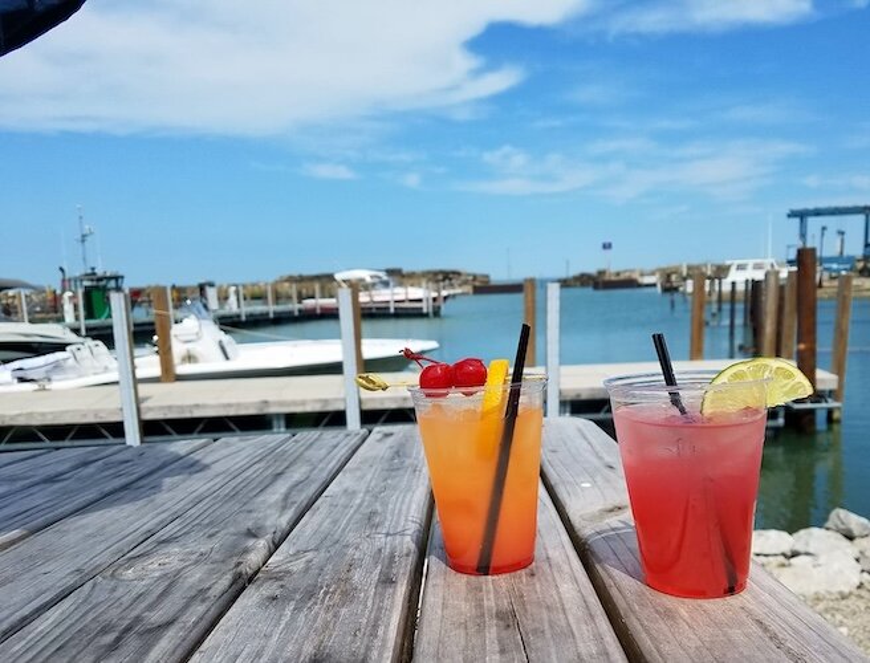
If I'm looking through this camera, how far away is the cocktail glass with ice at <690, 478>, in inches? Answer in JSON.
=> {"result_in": 15.9}
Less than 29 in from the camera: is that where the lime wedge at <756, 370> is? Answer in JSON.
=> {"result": true}
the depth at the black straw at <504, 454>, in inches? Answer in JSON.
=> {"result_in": 17.6}
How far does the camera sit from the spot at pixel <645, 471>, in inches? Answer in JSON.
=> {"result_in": 16.5}
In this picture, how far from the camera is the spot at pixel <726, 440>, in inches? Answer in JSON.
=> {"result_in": 16.0}
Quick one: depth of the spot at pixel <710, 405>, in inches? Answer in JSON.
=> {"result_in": 16.1}
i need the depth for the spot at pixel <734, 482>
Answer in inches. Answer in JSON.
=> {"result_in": 16.0}
